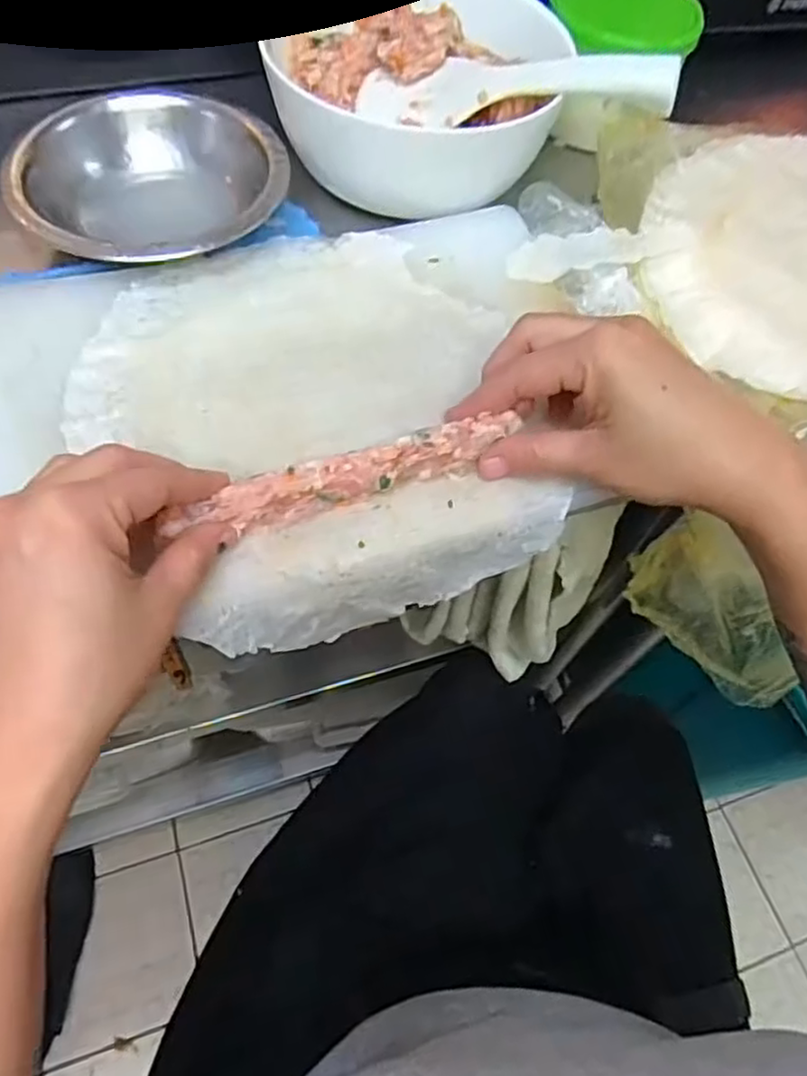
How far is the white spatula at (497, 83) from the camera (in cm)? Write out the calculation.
Edges: (359, 96), (677, 88)
Actual span ≈ 19.0 cm
Span in the image = √((677 - 359)² + (96 - 88)²) = 318 px
Focal length ≈ 690 px
Depth = focal length × actual span / span in the image = 690 × 19.0 / 318 = 41.2 cm
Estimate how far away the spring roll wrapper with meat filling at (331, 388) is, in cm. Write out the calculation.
Edges: (70, 452), (506, 304)
Actual span ≈ 23.4 cm
Span in the image = √((506 - 70)² + (452 - 304)²) = 460 px
Depth = focal length × actual span / span in the image = 690 × 23.4 / 460 = 35.1 cm
